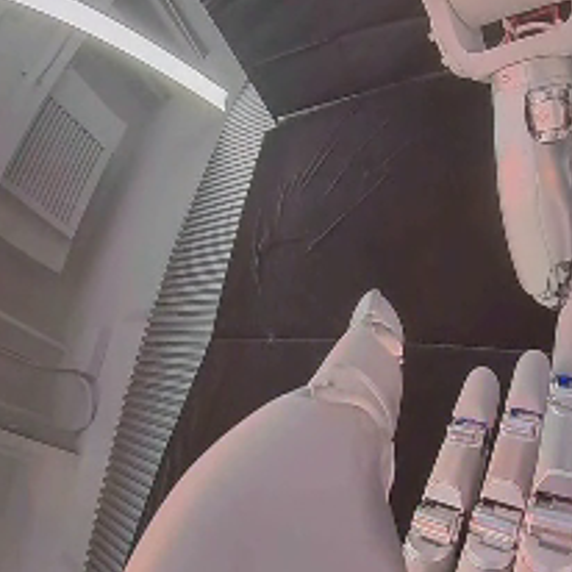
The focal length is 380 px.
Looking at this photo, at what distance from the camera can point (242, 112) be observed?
1923mm

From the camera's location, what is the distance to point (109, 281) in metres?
1.933

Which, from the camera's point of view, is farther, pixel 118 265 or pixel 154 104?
pixel 154 104

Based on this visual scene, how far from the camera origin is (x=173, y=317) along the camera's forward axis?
150.5 centimetres

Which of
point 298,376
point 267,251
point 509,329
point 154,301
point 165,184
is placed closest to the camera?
point 509,329

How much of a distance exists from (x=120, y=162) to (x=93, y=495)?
5.328 feet

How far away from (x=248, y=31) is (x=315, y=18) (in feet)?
0.851

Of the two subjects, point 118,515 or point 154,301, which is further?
point 154,301

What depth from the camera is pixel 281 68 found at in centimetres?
141.6

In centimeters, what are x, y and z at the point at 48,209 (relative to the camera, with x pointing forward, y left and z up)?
(199.4, 134.0, 42.1)

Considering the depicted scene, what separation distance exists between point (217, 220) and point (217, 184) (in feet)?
0.698

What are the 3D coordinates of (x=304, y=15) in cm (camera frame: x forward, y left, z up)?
(126.0, -3.3, 77.0)

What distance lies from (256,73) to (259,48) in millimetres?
88

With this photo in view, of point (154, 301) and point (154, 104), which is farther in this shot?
point (154, 104)

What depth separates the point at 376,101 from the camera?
125.6 cm

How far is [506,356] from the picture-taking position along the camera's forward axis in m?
0.644

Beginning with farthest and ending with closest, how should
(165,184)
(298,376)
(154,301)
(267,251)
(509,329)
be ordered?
1. (165,184)
2. (154,301)
3. (267,251)
4. (298,376)
5. (509,329)

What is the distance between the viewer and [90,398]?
168.9cm

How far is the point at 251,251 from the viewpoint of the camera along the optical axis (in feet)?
4.170

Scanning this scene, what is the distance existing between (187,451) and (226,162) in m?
1.102

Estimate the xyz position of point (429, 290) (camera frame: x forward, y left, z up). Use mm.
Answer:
(816, -319, 2)

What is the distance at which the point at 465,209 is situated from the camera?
0.858 metres

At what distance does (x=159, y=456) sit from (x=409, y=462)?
3.003ft
